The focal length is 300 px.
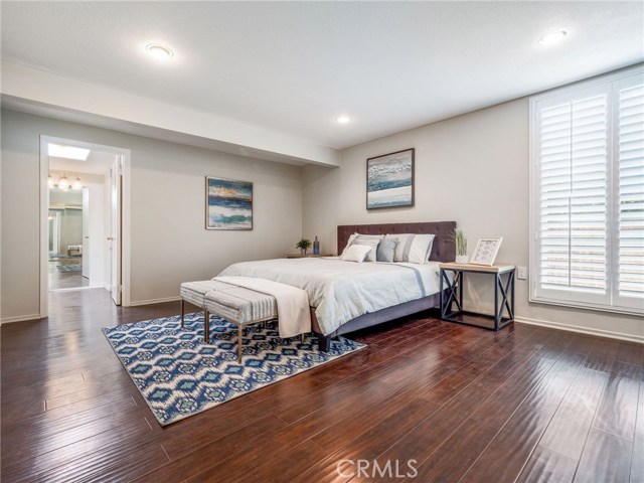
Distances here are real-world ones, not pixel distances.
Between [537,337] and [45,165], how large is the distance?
5.83 metres

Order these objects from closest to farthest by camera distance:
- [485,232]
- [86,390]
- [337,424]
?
[337,424], [86,390], [485,232]

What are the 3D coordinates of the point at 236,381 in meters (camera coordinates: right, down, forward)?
(-0.58, 0.95, 2.07)

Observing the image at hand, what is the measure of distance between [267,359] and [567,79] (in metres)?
3.94

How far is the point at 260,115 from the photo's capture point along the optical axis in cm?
392

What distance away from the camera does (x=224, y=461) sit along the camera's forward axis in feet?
4.40

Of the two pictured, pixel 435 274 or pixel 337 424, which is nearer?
pixel 337 424

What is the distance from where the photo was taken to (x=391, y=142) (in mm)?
4746

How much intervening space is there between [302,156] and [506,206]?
3014 mm

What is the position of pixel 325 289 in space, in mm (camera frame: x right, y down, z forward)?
(30, 413, 2633)

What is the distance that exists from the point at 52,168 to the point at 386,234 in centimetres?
664

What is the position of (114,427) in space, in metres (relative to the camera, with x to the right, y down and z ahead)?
(-1.08, 0.97, 1.58)

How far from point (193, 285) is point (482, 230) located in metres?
3.43

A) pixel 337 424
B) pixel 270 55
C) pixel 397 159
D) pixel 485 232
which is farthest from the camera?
pixel 397 159

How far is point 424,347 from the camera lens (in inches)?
108

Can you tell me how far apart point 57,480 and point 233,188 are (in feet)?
15.0

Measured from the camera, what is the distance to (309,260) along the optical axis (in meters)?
4.46

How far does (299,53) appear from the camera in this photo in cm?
259

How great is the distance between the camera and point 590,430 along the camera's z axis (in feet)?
5.12

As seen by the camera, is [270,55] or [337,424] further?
[270,55]

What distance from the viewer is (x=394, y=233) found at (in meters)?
4.57

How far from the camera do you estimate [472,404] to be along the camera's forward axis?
5.90ft

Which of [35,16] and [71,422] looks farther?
[35,16]
